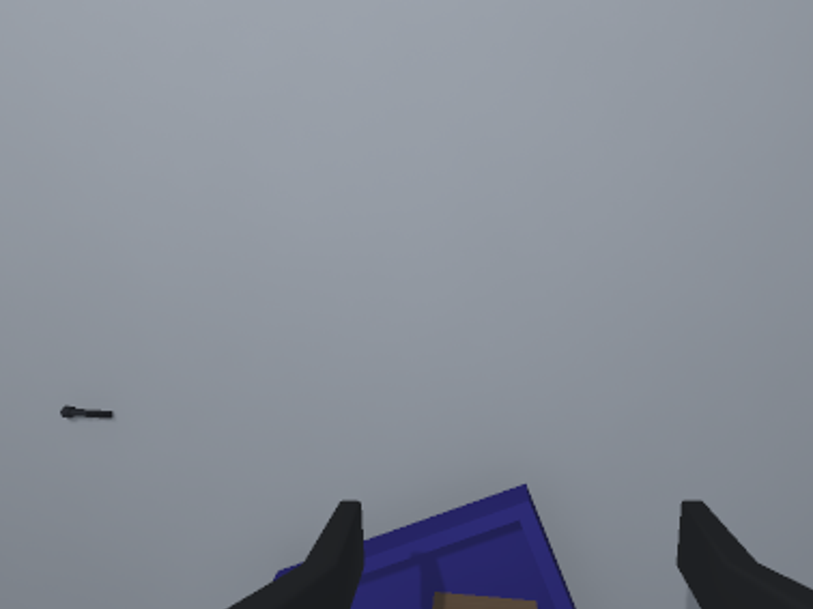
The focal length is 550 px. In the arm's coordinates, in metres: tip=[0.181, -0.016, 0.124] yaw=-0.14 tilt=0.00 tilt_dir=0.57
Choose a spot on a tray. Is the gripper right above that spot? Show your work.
Tray: pixel (459, 569)
Where the gripper would land: (507, 437)
Gap right in the picture ≈ -0.020 m
Gap up in the picture ≈ -0.057 m
Picture right, in the arm's axes = (cos(yaw), sin(yaw)) = (cos(-0.14), sin(-0.14)) = (0.990, -0.140)
Picture up, in the arm's axes = (-sin(yaw), cos(yaw)) = (0.140, 0.990)
Move = gap right · picture right + gap up · picture up = -0.020 · (0.990, -0.140) + (-0.057) · (0.140, 0.990) = (-0.028, -0.054) m
Goal = tip + move = (0.181, -0.016) + (-0.028, -0.054) = (0.153, -0.070) m
Distance to move = √((-0.028)² + (-0.054)²) = 0.061 m
Lined up (within 0.02 m)? 0.061 ≥ 0.02, so no
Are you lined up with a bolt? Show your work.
Bolt: pixel (84, 412)
Where the gripper would land: (507, 437)
Gap right in the picture ≈ -0.165 m
Gap up in the picture ≈ 0.013 m
Picture right, in the arm's axes = (cos(yaw), sin(yaw)) = (cos(-0.14), sin(-0.14)) = (0.990, -0.140)
Picture up, in the arm's axes = (-sin(yaw), cos(yaw)) = (0.140, 0.990)
Move = gap right · picture right + gap up · picture up = -0.165 · (0.990, -0.140) + 0.013 · (0.140, 0.990) = (-0.162, 0.036) m
Goal = tip + move = (0.181, -0.016) + (-0.162, 0.036) = (0.019, 0.020) m
Distance to move = √((-0.162)² + 0.036²) = 0.166 m
Lined up (within 0.02 m)? 0.166 ≥ 0.02, so no
